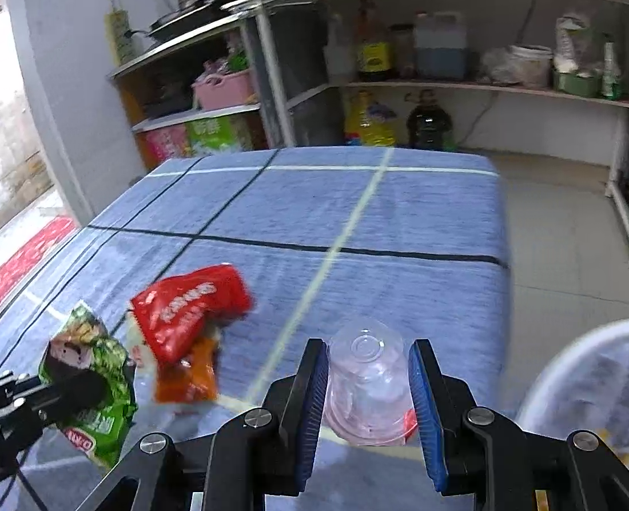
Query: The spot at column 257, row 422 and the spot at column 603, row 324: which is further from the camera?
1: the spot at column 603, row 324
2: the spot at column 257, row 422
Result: 1
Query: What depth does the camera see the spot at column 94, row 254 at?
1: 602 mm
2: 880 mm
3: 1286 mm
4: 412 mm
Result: 4
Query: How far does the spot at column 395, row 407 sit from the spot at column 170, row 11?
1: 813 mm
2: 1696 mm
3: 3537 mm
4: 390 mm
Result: 2
